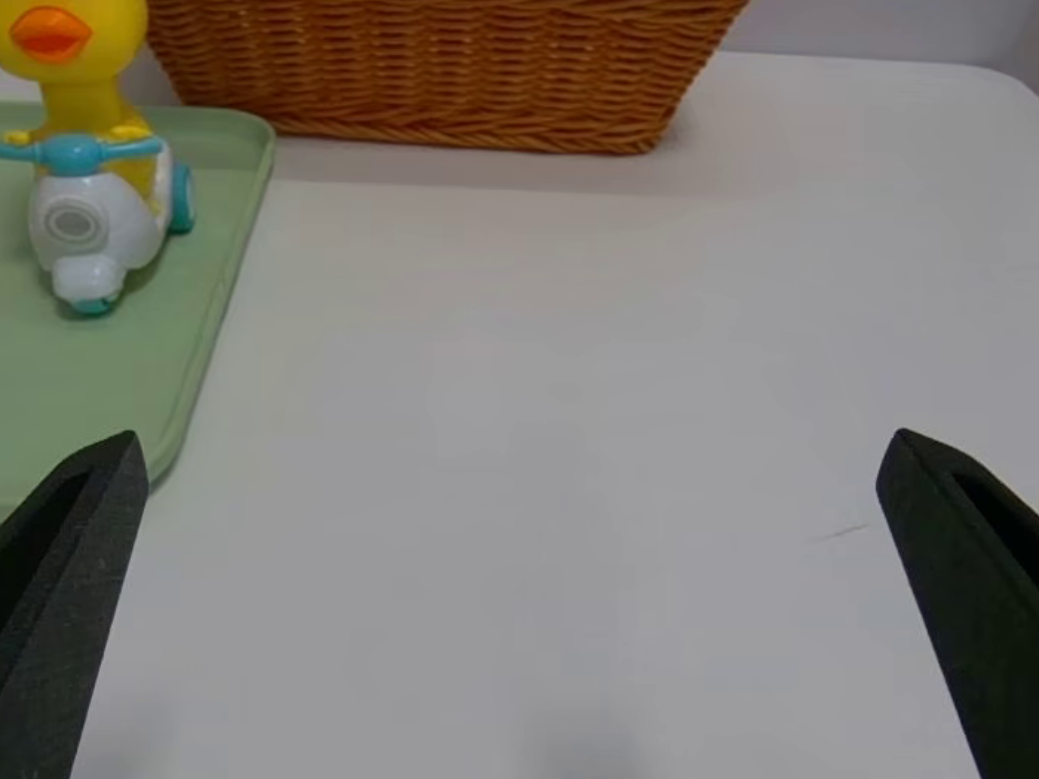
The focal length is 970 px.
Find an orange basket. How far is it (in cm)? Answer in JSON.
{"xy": [541, 57], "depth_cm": 40.6}
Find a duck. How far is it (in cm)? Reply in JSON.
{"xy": [58, 9], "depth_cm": 28.1}
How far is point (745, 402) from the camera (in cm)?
31.3
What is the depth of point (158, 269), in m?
0.358
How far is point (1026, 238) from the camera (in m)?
0.403
